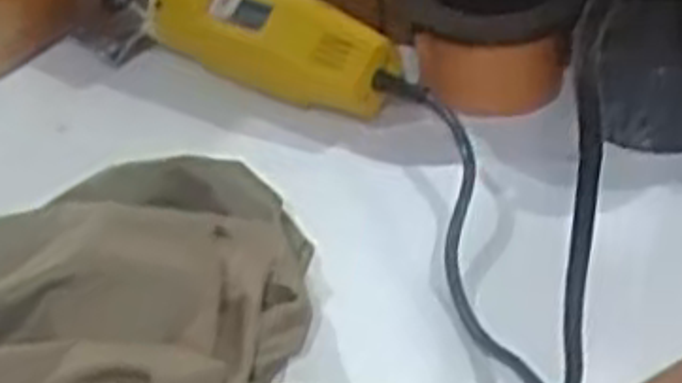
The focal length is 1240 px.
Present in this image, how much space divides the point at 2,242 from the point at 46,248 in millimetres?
19

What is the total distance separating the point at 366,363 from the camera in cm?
55.9

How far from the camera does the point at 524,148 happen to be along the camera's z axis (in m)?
0.689

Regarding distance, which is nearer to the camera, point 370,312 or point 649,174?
point 370,312

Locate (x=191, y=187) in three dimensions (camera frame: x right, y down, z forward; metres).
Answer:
(-0.073, -0.002, 0.602)

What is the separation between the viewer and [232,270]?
541 millimetres

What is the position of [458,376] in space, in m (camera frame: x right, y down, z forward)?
(0.052, 0.083, 0.559)

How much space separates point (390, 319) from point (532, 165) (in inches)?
5.80

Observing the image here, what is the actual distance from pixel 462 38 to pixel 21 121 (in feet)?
0.921

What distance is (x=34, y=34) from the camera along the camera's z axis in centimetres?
84.0

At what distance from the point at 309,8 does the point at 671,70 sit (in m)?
0.208

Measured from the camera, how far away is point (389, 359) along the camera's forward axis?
56.2 cm

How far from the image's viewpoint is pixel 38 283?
500 millimetres

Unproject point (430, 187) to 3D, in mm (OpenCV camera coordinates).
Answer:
(47, -2, 664)

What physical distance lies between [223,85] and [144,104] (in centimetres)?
5.0

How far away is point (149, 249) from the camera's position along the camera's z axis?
509 mm

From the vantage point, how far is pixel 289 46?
0.721m

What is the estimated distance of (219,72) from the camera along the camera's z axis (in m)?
0.764

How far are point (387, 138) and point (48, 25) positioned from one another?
0.271 meters
